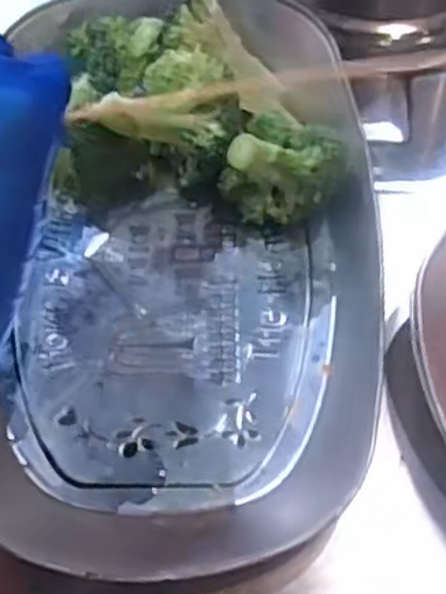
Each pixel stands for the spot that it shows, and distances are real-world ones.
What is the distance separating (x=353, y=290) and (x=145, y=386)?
87mm

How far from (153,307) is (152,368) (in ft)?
0.09

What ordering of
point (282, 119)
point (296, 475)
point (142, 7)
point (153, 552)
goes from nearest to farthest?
1. point (153, 552)
2. point (296, 475)
3. point (282, 119)
4. point (142, 7)

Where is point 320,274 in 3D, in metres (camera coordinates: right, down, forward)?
(0.038, -0.009, 0.344)

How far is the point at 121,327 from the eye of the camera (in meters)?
0.34

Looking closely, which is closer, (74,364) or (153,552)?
(153,552)

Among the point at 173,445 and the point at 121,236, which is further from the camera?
the point at 121,236

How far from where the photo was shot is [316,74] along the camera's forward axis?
1.238ft

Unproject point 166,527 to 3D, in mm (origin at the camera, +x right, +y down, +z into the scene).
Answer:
(-19, 79, 298)

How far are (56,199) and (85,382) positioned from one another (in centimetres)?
8.2

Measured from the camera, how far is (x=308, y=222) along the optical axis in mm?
354

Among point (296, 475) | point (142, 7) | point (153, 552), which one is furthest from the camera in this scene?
point (142, 7)

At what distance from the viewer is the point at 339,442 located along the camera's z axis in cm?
31.2

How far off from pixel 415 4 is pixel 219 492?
247 mm

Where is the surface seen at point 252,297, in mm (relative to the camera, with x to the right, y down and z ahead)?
(11, 0, 345)

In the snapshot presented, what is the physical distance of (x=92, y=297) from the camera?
13.60 inches

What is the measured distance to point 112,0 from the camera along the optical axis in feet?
1.23

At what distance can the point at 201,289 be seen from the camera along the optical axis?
0.35 m

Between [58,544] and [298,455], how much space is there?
91mm

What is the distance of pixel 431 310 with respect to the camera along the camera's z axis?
0.33 meters

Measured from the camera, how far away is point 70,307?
0.34 meters

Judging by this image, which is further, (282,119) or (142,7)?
(142,7)

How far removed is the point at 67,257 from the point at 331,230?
0.11m
